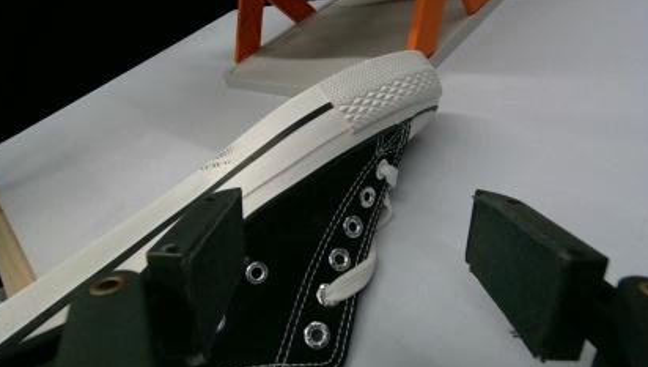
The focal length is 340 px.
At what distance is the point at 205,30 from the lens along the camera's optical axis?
25.19 inches

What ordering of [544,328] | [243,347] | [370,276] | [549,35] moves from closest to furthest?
1. [544,328]
2. [243,347]
3. [370,276]
4. [549,35]

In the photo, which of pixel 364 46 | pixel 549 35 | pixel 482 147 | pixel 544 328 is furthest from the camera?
pixel 364 46

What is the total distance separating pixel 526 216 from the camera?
0.082 m

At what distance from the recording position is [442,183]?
18.9 centimetres

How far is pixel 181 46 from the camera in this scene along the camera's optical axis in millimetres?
609

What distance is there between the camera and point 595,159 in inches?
6.66

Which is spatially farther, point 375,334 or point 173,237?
point 375,334

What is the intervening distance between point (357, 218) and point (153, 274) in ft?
0.347

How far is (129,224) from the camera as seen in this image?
4.97 inches

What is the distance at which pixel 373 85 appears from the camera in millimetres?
153

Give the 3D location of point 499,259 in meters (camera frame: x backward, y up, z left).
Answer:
(-0.087, -0.019, -0.045)

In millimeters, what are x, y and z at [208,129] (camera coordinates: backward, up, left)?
(-328, 52, 112)

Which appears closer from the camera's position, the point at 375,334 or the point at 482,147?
the point at 375,334

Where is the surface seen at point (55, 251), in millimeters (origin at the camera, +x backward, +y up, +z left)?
(-258, -52, 206)

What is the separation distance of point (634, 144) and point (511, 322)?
0.148m

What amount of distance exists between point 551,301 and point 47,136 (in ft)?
1.990

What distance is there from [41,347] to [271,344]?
0.086 meters

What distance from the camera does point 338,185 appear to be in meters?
0.156

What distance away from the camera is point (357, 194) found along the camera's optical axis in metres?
0.161

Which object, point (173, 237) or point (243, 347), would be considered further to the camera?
point (243, 347)

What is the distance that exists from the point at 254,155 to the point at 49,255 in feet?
0.742

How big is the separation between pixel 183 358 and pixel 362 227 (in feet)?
0.338
